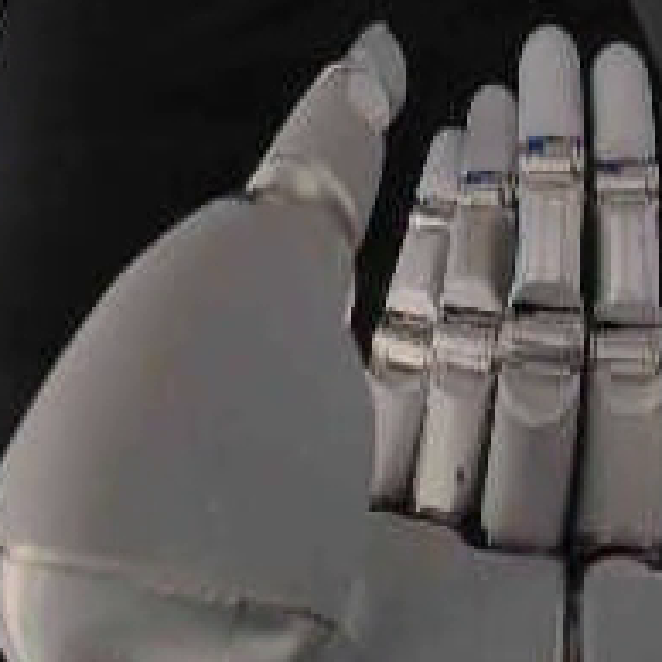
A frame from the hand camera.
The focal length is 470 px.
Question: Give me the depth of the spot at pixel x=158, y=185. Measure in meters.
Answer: Roughly 0.791 meters.

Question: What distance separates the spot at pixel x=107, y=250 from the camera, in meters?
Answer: Roughly 0.812 meters.

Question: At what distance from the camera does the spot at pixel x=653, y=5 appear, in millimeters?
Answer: Roughly 268 millimeters.

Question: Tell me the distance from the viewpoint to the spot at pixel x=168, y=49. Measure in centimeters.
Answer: Roughly 84.7 centimeters.

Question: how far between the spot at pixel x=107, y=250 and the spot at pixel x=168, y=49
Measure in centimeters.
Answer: Roughly 35.8 centimeters.

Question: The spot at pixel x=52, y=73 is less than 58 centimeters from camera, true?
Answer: No.

